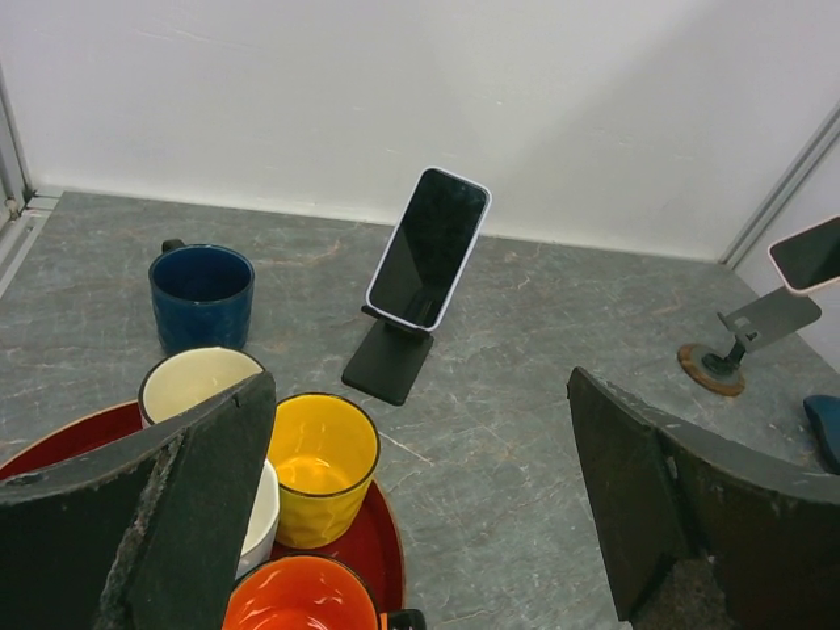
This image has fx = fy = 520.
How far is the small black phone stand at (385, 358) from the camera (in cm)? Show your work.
Real size ≈ 6.9 cm
Edges: (359, 347), (418, 372)
Apparent size = √((418 − 359)² + (372 − 347)²) = 64 px
Depth = focal length × real size ÷ apparent size = 520 × 6.9 ÷ 64 = 56.1 cm
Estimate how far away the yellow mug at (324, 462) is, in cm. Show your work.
Real size ≈ 11.1 cm
Edges: (324, 394), (324, 545)
Apparent size = 545 − 394 = 151 px
Depth = focal length × real size ÷ apparent size = 520 × 11.1 ÷ 151 = 38.2 cm
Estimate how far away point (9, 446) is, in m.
0.39
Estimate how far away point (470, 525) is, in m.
0.44
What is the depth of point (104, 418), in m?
0.40
